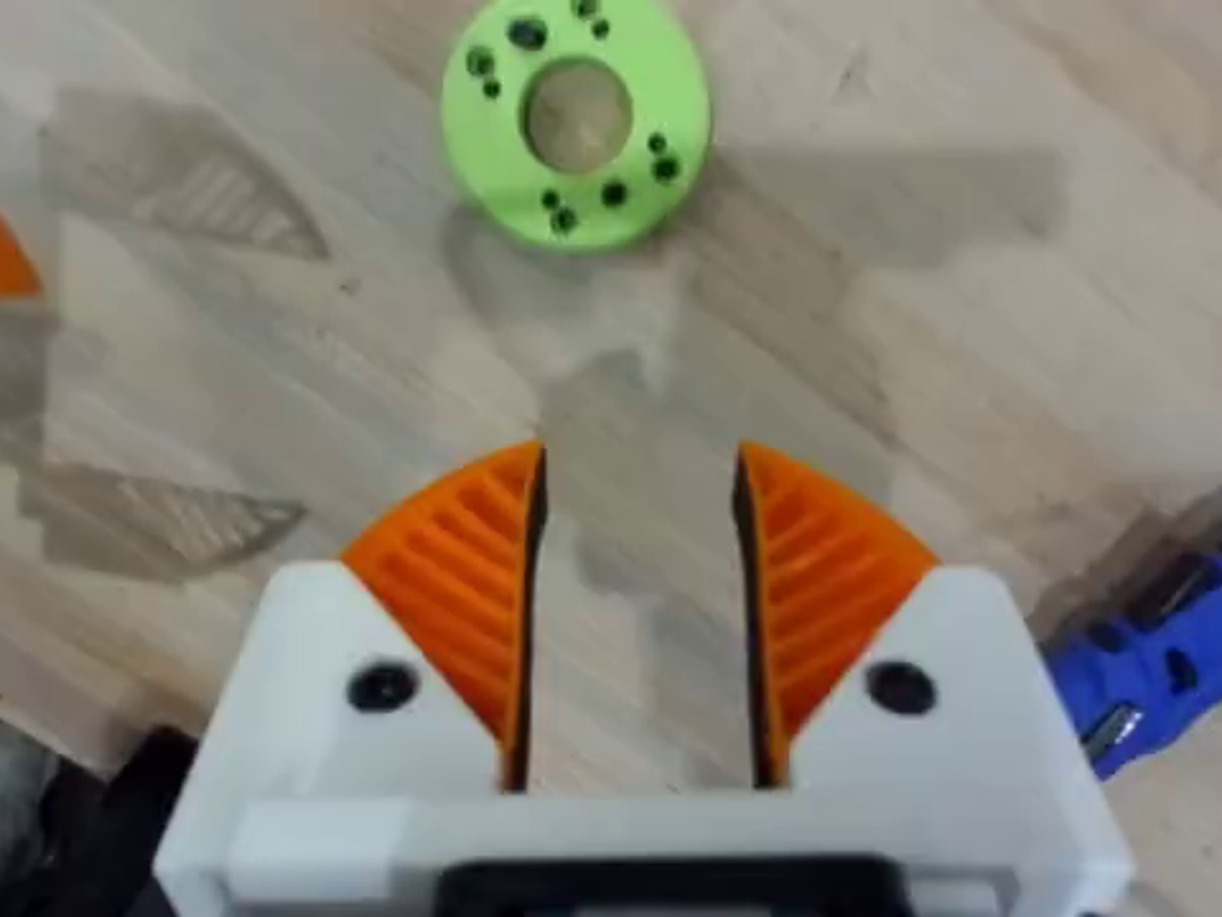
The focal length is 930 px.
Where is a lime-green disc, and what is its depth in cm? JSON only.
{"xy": [596, 207], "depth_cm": 31.4}
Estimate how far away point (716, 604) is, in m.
0.368
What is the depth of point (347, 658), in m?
0.146
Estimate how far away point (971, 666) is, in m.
0.137
